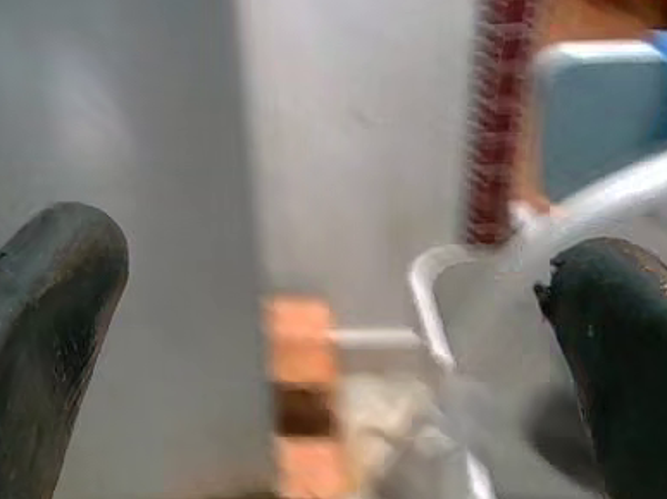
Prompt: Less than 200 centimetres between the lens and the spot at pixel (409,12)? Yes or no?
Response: Yes

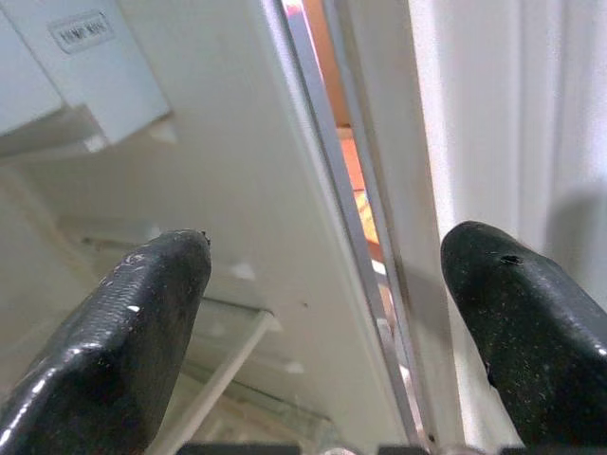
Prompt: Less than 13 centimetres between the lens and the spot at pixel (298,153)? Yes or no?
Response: No

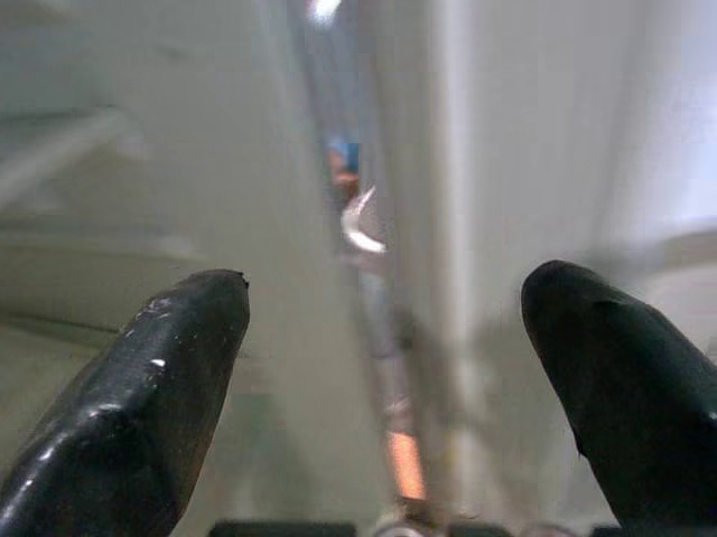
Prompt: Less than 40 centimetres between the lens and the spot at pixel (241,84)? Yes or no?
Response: Yes

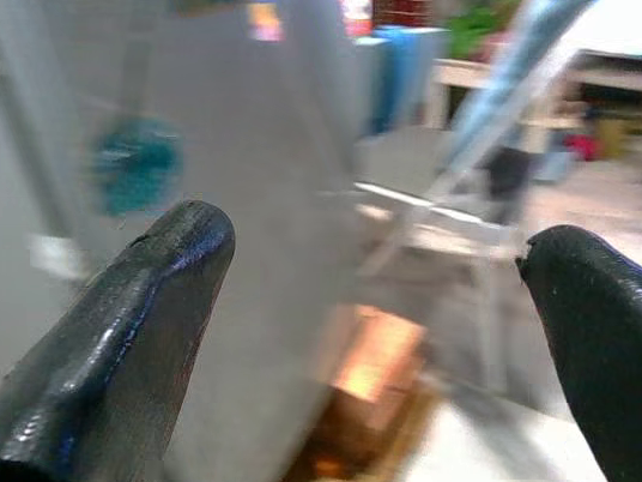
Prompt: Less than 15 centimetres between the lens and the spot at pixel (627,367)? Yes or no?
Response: Yes

